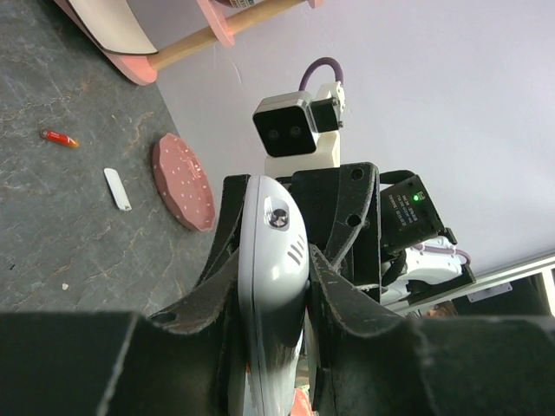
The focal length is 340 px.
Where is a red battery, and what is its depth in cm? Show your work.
Position in the image: (47, 134)
Edge pixels: (40, 132), (78, 145)
Size in pixels = √((78 − 40)² + (145 − 132)²) = 40 px
True size ≈ 4.2 cm
Distance = focal length × true size / size in pixels = 340 × 4.2 / 40 = 35.7 cm
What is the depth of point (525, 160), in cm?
75.4
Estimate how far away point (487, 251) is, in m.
0.83
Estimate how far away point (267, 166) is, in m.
0.27
